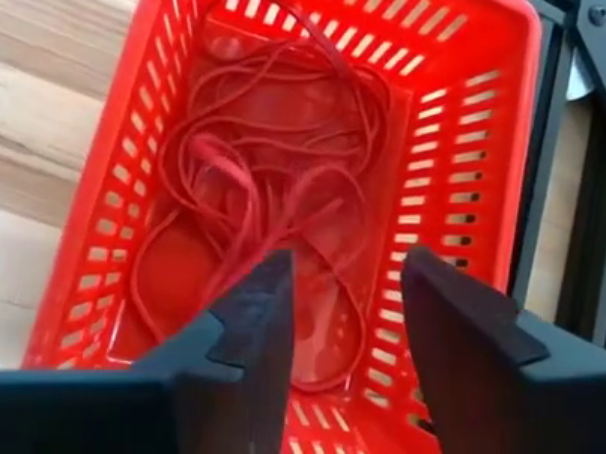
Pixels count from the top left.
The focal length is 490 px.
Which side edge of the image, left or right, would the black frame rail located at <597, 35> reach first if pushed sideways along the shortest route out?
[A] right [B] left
[A]
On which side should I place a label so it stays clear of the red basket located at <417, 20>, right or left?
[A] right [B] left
[B]
